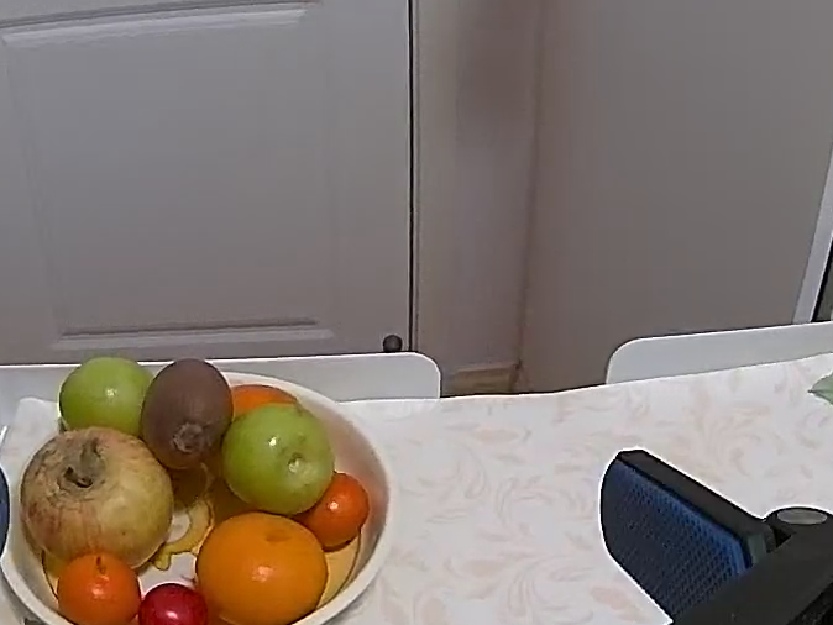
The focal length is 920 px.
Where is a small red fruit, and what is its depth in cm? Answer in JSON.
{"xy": [176, 609], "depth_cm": 37.7}
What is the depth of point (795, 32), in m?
0.57
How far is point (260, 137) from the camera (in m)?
1.38
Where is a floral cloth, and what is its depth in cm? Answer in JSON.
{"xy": [498, 598], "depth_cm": 41.1}
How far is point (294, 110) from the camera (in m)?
1.36
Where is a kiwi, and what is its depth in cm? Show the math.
Location: (189, 403)
Edge pixels: (149, 449), (222, 376)
Size in pixels = √((222 − 149)² + (449 − 376)²) = 103 px
Real size ≈ 4.9 cm
Depth = focal length × real size ÷ size in pixels = 920 × 4.9 ÷ 103 = 43.8 cm
